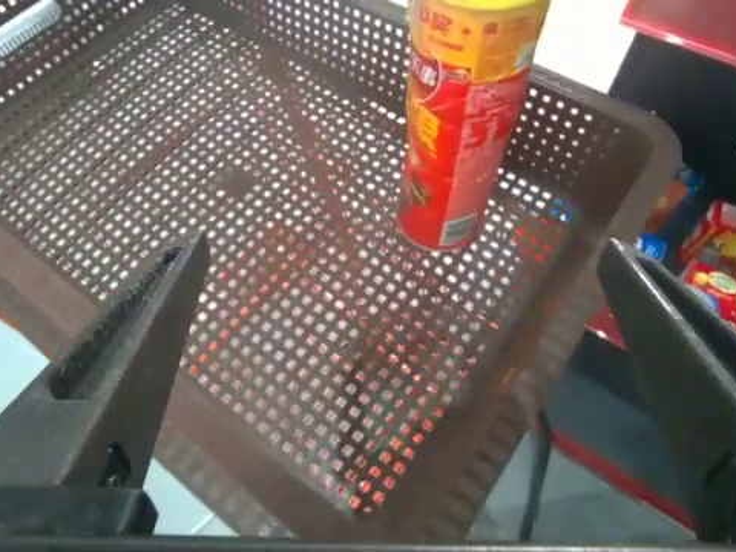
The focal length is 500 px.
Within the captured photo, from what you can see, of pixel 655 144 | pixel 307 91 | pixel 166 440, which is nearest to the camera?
pixel 166 440

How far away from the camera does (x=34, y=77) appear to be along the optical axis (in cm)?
45.8

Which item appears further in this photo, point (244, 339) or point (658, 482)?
point (658, 482)

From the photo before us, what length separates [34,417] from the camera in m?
0.074

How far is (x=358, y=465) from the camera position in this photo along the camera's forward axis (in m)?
0.311

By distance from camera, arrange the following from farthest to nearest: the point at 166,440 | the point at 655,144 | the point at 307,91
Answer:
1. the point at 307,91
2. the point at 655,144
3. the point at 166,440

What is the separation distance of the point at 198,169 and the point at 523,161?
26.8cm

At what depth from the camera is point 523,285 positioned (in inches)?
14.38

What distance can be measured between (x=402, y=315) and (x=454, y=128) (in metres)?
0.144

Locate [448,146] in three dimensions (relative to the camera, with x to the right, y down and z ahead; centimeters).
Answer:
(4.3, -7.0, 27.1)

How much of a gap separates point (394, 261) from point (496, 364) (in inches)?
4.14

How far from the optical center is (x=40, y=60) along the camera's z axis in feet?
1.502

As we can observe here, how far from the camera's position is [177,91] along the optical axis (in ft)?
1.508

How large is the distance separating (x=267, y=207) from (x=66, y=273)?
161mm

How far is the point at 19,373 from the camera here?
1192 millimetres

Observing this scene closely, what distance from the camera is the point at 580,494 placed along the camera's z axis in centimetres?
103.2

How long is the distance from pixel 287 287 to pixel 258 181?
0.102 metres

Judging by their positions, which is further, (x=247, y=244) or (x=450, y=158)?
(x=247, y=244)

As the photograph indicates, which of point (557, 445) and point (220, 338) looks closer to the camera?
point (220, 338)

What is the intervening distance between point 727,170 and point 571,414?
60.3 cm

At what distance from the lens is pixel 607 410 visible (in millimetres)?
1056

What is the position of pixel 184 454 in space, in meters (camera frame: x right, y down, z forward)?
(-0.093, 0.090, 0.250)

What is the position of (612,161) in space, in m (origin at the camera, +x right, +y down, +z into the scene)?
(0.175, -0.082, 0.360)
